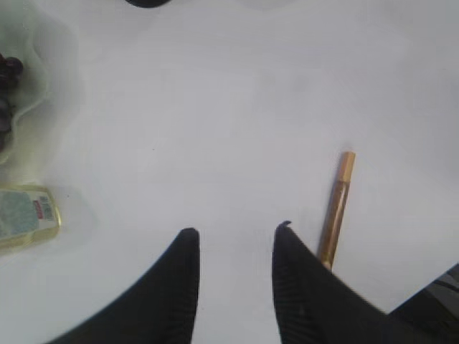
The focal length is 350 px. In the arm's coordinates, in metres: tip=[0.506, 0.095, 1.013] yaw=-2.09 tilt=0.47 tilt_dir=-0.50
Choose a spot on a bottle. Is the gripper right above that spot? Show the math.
Bottle: at (29, 213)
Going straight down, the gripper lands at: (234, 214)
Offset right in the image ≈ -0.181 m
Offset up in the image ≈ 0.002 m
Image right, in the arm's axes = (cos(yaw), sin(yaw)) = (cos(-2.09), sin(-2.09)) = (-0.496, -0.868)
Image up, in the arm's axes = (-sin(yaw), cos(yaw)) = (0.868, -0.496)
Move = offset right * image right + offset up * image up = -0.181 * (-0.496, -0.868) + 0.002 * (0.868, -0.496) = (0.092, 0.156) m
Goal = tip + move = (0.506, 0.095) + (0.092, 0.156) = (0.598, 0.251) m
Length of the move = sqrt(0.092^2 + 0.156^2) = 0.181 m
Lined up (within 0.02 m)? 0.181 >= 0.02, so no
